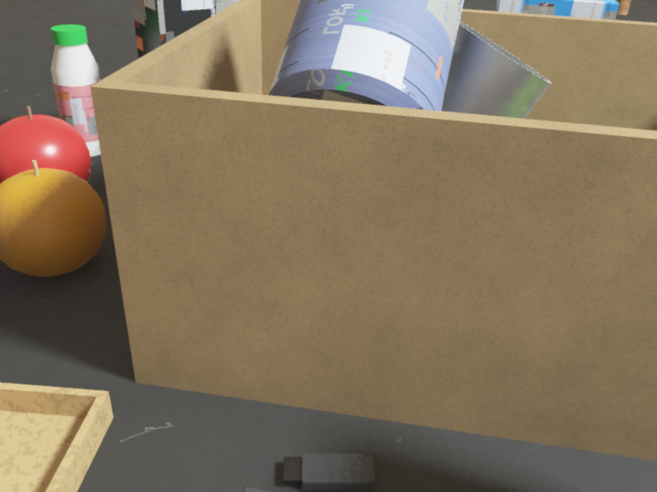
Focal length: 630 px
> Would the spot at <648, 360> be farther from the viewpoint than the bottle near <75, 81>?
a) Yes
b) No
b
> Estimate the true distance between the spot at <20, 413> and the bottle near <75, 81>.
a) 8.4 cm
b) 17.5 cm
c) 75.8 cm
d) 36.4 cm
d
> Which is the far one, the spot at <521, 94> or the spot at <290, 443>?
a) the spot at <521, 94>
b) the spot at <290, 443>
a
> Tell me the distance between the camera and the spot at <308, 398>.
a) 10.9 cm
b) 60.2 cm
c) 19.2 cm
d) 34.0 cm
d
